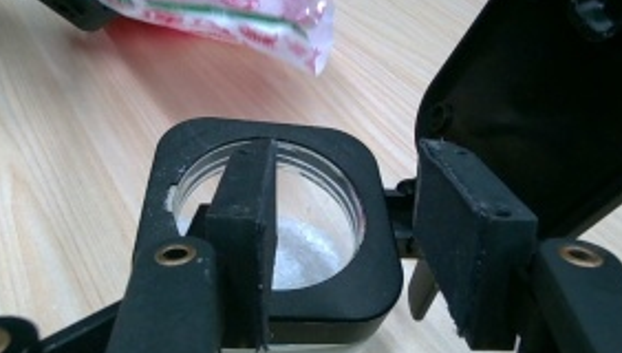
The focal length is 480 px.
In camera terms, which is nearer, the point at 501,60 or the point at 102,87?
the point at 501,60

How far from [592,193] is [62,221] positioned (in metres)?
0.21

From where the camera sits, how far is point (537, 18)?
0.12 meters

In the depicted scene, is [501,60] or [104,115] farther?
[104,115]

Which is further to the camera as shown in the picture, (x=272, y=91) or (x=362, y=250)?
(x=272, y=91)

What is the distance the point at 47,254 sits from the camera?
0.683 feet

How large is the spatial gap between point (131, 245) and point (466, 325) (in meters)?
0.17

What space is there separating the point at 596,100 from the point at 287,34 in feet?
0.65

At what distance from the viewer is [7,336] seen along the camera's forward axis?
0.193ft

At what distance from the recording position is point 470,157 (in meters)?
0.09

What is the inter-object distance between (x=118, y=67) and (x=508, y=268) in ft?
0.93

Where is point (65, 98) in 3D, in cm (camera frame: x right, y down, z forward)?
(-14.3, -4.6, 27.3)

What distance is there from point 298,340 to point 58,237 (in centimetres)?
14.0

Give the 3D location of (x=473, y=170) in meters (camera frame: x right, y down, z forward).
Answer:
(0.030, -0.001, 0.088)

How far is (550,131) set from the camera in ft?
0.37

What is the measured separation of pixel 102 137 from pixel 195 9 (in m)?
0.09

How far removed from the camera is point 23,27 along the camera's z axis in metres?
0.31

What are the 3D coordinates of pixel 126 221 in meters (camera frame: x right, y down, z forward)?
(-0.087, 0.021, 0.227)

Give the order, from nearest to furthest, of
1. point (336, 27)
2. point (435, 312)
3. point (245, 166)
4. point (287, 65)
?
point (245, 166)
point (435, 312)
point (287, 65)
point (336, 27)

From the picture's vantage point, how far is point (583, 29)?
106 mm

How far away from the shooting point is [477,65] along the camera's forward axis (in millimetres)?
144

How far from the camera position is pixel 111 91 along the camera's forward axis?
284mm

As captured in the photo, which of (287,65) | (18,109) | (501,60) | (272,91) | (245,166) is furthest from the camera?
(287,65)
